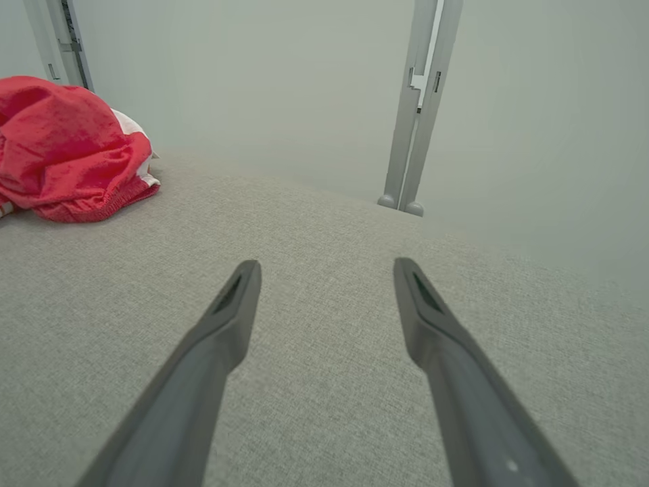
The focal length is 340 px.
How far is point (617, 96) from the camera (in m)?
0.503
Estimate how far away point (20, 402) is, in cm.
19.6
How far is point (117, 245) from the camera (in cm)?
32.1
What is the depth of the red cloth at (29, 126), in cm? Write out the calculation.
True size ≈ 13.6 cm
Edge pixels: (28, 208), (31, 77)
Size in pixels = √((31 − 28)² + (208 − 77)²) = 131 px
Distance = focal length × true size ÷ size in pixels = 340 × 13.6 ÷ 131 = 35.3 cm
